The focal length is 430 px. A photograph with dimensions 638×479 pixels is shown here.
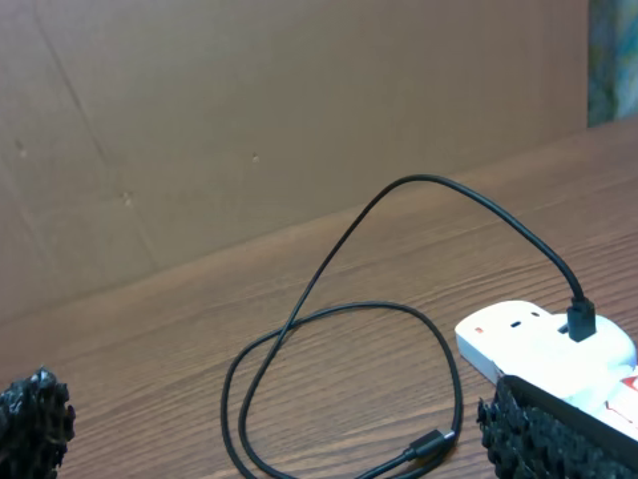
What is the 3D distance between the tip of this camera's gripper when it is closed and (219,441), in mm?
268

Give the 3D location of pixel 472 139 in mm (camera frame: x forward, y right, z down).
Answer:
(634, 218, -144)

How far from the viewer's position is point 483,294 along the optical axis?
0.40m

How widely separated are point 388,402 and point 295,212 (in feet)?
1.20

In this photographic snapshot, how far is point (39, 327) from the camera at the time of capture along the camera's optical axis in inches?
22.71

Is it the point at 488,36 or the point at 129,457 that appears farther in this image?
the point at 488,36

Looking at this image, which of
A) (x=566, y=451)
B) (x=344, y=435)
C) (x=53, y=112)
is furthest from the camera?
(x=53, y=112)

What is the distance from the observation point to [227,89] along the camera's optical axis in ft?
1.83

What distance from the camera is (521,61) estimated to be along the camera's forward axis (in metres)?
0.60

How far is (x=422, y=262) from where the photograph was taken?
466 mm

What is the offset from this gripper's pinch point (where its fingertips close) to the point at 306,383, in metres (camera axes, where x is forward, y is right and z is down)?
(0.260, -0.003, 0.084)

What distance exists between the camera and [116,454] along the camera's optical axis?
0.34 metres

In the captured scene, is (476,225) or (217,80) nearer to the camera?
(476,225)

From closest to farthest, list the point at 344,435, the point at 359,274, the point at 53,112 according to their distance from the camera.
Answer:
the point at 344,435 → the point at 359,274 → the point at 53,112

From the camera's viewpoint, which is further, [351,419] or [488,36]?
[488,36]

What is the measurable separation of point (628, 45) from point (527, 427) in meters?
0.71

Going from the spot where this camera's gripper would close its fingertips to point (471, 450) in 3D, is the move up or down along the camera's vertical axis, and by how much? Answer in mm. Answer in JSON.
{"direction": "down", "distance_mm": 95}

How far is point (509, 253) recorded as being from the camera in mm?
440

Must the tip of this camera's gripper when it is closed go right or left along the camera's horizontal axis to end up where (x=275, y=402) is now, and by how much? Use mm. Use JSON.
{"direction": "left", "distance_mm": 27}

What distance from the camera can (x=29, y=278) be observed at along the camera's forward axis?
610 millimetres

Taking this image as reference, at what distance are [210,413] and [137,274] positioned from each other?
351 mm

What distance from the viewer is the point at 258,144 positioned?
590 mm

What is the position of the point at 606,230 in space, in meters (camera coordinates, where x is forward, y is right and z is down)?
(0.430, 0.273, -0.008)

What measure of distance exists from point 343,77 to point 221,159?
0.647ft

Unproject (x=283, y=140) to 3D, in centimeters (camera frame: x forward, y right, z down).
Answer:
(59.3, -5.0, -13.7)

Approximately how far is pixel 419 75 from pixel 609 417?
1.540 ft
